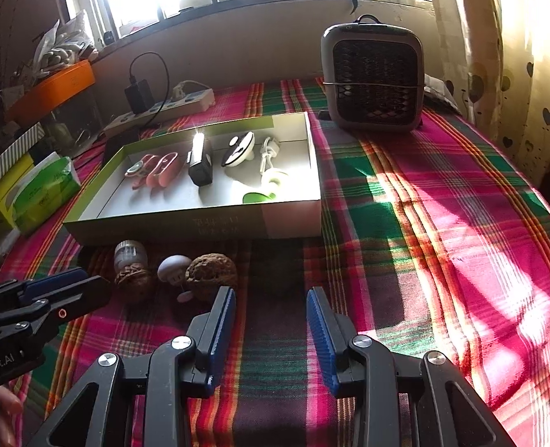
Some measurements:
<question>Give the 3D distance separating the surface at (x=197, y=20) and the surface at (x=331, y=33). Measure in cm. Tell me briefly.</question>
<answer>Roughly 40.9 centimeters.</answer>
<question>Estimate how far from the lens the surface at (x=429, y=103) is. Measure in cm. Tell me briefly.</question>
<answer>That's 35.6 centimeters.</answer>
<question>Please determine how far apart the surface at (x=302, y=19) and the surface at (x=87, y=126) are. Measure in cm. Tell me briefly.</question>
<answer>The distance is about 59.6 centimeters.</answer>
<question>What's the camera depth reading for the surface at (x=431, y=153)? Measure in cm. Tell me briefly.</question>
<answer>I'd estimate 24.0 centimeters.</answer>
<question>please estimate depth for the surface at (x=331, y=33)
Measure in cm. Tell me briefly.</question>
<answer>Roughly 21.2 centimeters.</answer>
